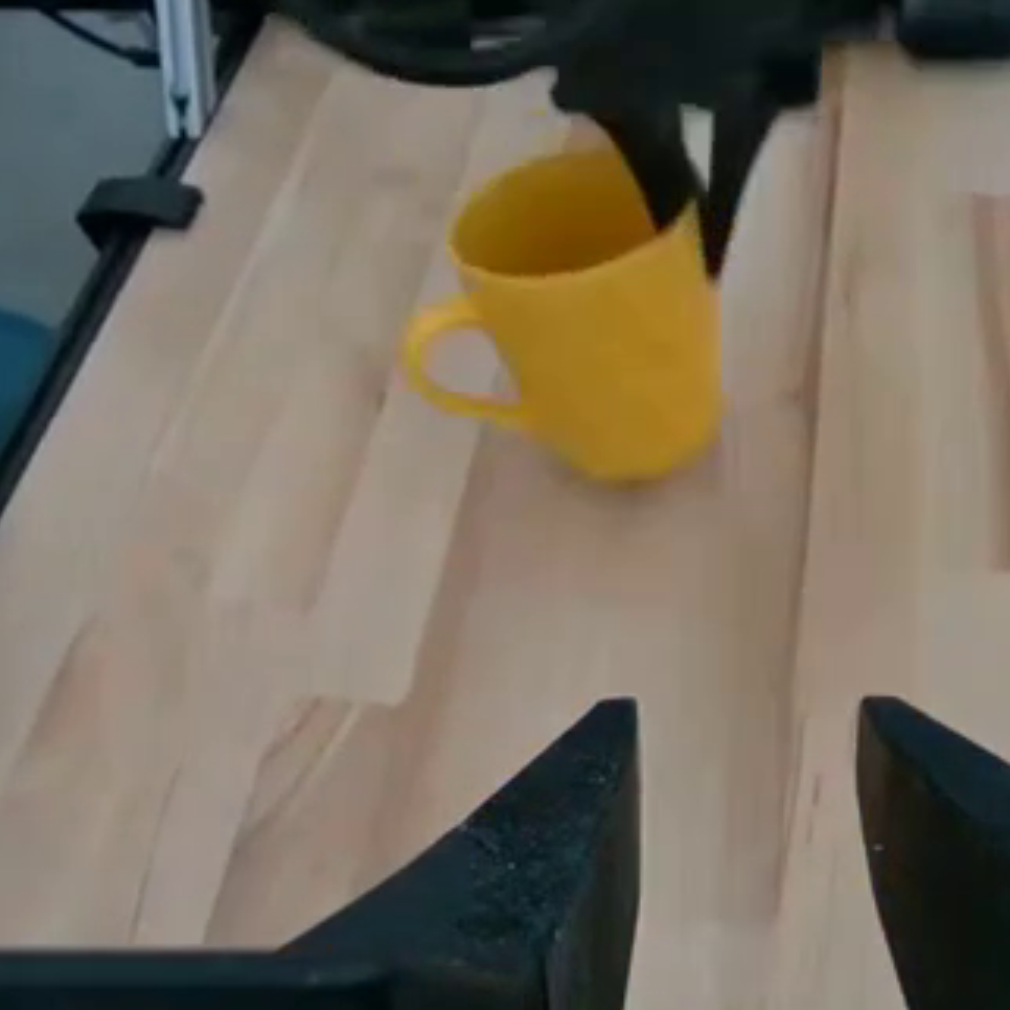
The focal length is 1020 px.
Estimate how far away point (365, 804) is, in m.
0.351
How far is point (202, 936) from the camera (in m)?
0.333
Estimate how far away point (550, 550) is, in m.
0.396
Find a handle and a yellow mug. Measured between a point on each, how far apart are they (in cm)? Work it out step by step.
Handle: pixel (437, 393), depth ≈ 43.1 cm
Yellow mug: pixel (591, 302), depth ≈ 32.3 cm
Difference in the image plane ≈ 7.3 cm
Depth difference = 43.1 − 32.3 = 10.8 cm
Total distance = √(difference in the image plane² + depth difference²) = √(7.3² + 10.8²) = 13.0 cm
